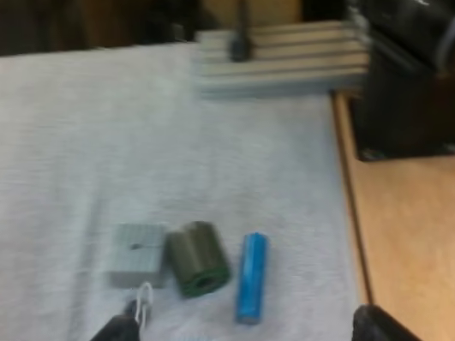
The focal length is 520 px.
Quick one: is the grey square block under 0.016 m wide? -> No.
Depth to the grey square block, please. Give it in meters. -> 0.364
